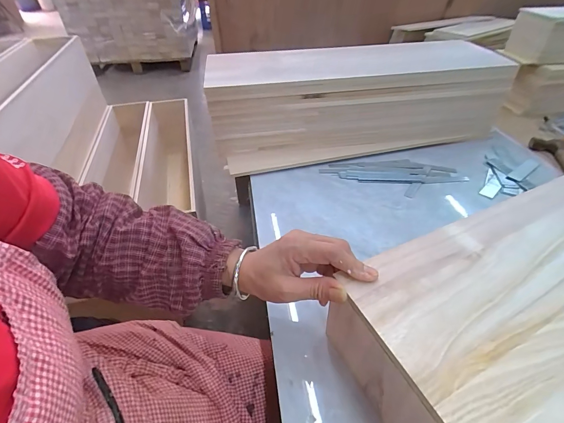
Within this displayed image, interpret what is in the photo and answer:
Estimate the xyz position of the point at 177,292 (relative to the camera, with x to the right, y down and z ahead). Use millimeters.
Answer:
(-110, 86, 319)

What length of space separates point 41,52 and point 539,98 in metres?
1.340

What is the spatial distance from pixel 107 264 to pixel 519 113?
0.975m

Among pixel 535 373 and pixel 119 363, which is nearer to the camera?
pixel 535 373

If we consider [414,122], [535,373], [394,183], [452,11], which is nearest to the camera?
[535,373]

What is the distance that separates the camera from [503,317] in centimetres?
24.4

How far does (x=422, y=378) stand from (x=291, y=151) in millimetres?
489

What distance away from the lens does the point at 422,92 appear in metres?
0.590

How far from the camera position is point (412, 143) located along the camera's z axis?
66.2 cm

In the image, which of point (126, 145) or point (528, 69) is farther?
point (126, 145)

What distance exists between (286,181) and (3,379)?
0.475m

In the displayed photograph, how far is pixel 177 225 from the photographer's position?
0.313 metres

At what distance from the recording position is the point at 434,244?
304mm

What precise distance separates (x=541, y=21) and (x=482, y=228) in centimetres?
70.4

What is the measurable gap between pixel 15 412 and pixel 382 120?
641 millimetres

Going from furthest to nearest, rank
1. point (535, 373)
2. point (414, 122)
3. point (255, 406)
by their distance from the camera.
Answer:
point (414, 122) → point (255, 406) → point (535, 373)

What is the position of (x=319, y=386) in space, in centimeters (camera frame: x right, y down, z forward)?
(3.8, 18.0, 31.1)

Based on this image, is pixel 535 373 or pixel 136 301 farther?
pixel 136 301

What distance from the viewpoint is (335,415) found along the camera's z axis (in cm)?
29.3

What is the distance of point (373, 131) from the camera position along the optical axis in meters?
0.628

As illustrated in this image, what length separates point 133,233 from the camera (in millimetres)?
309

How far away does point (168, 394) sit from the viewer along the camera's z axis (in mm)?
336

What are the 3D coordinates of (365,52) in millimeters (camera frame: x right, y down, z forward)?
(190, -364, 691)
